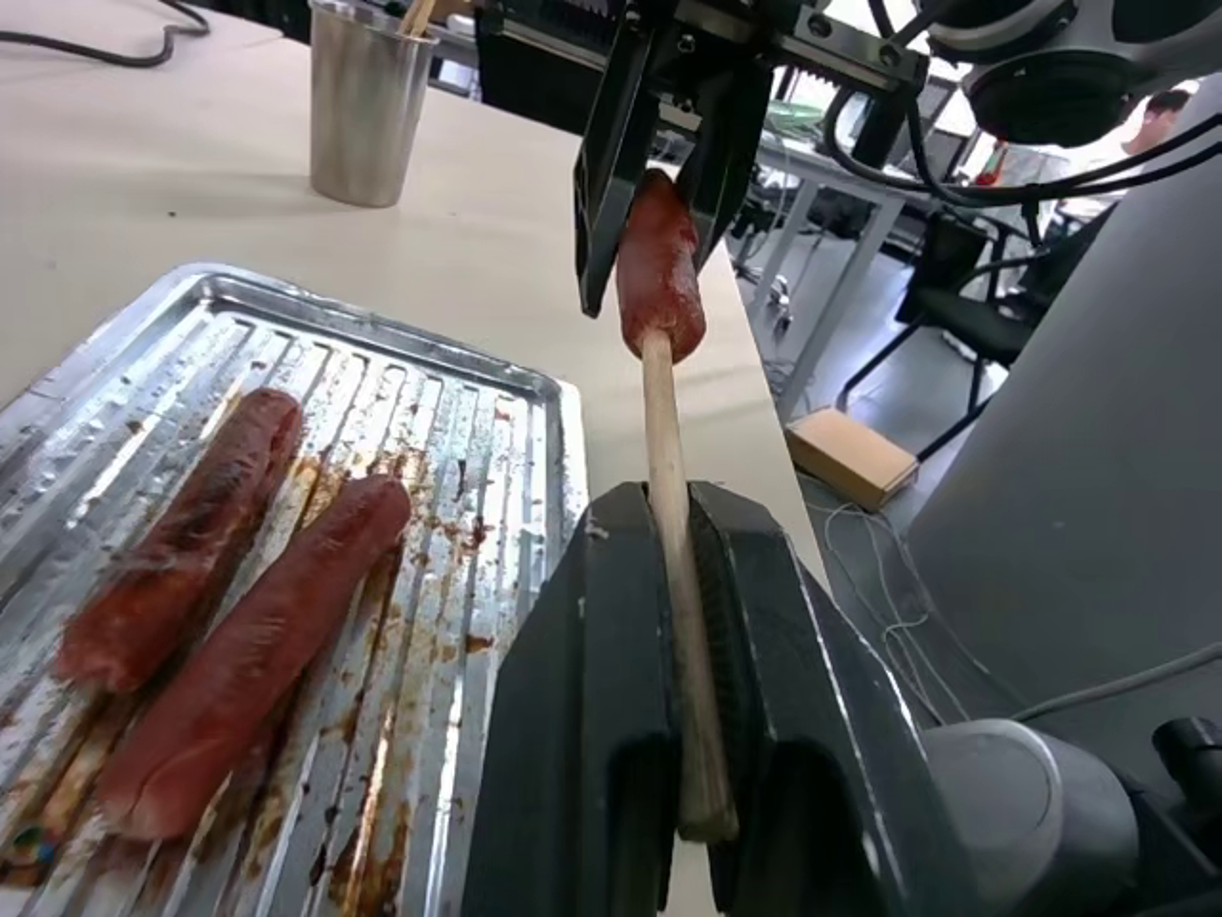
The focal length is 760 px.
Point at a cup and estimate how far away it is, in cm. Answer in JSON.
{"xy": [367, 67], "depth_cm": 37.6}
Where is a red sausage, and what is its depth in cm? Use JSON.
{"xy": [655, 268], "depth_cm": 14.8}
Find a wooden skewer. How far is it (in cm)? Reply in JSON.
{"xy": [707, 801], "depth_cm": 6.3}
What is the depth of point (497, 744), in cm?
6.2
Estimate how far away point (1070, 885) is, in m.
0.30
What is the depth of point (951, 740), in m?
0.36
